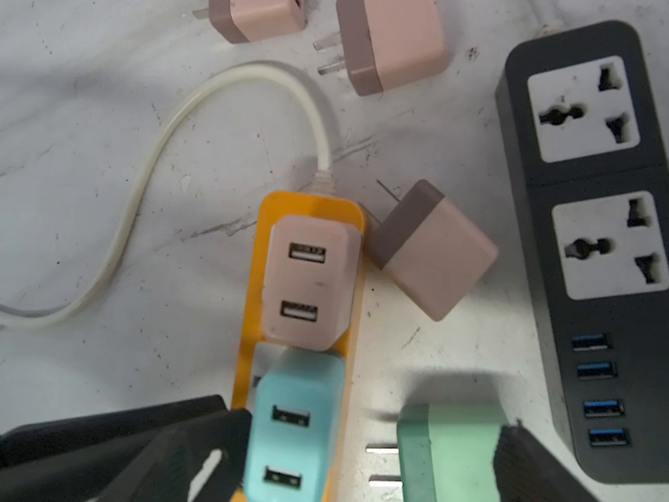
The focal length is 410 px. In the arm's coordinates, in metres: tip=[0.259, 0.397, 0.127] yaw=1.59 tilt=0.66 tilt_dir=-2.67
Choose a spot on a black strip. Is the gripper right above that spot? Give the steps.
Black strip: at (614, 242)
Going straight down, the gripper lands at: (405, 354)
Gap right in the image ≈ 0.083 m
Gap up in the image ≈ 0.047 m
Image right, in the arm's axes = (cos(yaw), sin(yaw)) = (cos(1.59), sin(1.59)) = (-0.019, 1.000)
Image up, in the arm's axes = (-sin(yaw), cos(yaw)) = (-1.000, -0.019)
Move = gap right * image right + gap up * image up = 0.083 * (-0.019, 1.000) + 0.047 * (-1.000, -0.019) = (-0.049, 0.082) m
Target = tip + move = (0.259, 0.397) + (-0.049, 0.082) = (0.210, 0.479) m
Distance to move = sqrt((-0.049)^2 + 0.082^2) = 0.096 m
Lined up (within 0.02 m)? 0.096 >= 0.02, so no
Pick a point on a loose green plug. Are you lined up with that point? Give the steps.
Loose green plug: at (449, 469)
Going straight down, the gripper lands at: (405, 354)
Gap right in the image ≈ 0.021 m
Gap up in the image ≈ -0.035 m
Image right, in the arm's axes = (cos(yaw), sin(yaw)) = (cos(1.59), sin(1.59)) = (-0.019, 1.000)
Image up, in the arm's axes = (-sin(yaw), cos(yaw)) = (-1.000, -0.019)
Move = gap right * image right + gap up * image up = 0.021 * (-0.019, 1.000) + (-0.035) * (-1.000, -0.019) = (0.035, 0.022) m
Target = tip + move = (0.259, 0.397) + (0.035, 0.022) = (0.294, 0.419) m
Distance to move = sqrt(0.035^2 + 0.022^2) = 0.041 m
Lined up (within 0.02 m)? 0.041 >= 0.02, so no
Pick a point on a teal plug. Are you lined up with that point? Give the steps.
Teal plug: at (294, 437)
Going straight down, the gripper lands at: (405, 354)
Gap right in the image ≈ -0.024 m
Gap up in the image ≈ -0.013 m
Image right, in the arm's axes = (cos(yaw), sin(yaw)) = (cos(1.59), sin(1.59)) = (-0.019, 1.000)
Image up, in the arm's axes = (-sin(yaw), cos(yaw)) = (-1.000, -0.019)
Move = gap right * image right + gap up * image up = -0.024 * (-0.019, 1.000) + (-0.013) * (-1.000, -0.019) = (0.013, -0.024) m
Target = tip + move = (0.259, 0.397) + (0.013, -0.024) = (0.272, 0.373) m
Distance to move = sqrt(0.013^2 + (-0.024)^2) = 0.027 m
Lined up (within 0.02 m)? 0.027 >= 0.02, so no
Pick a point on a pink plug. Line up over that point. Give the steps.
Pink plug: at (312, 293)
Going straight down, the gripper lands at: (405, 354)
Gap right in the image ≈ -0.017 m
Gap up in the image ≈ 0.031 m
Image right, in the arm's axes = (cos(yaw), sin(yaw)) = (cos(1.59), sin(1.59)) = (-0.019, 1.000)
Image up, in the arm's axes = (-sin(yaw), cos(yaw)) = (-1.000, -0.019)
Move = gap right * image right + gap up * image up = -0.017 * (-0.019, 1.000) + 0.031 * (-1.000, -0.019) = (-0.031, -0.018) m
Target = tip + move = (0.259, 0.397) + (-0.031, -0.018) = (0.228, 0.379) m
Distance to move = sqrt((-0.031)^2 + (-0.018)^2) = 0.036 m
Already lined up (within 0.02 m)? 0.036 >= 0.02, so no
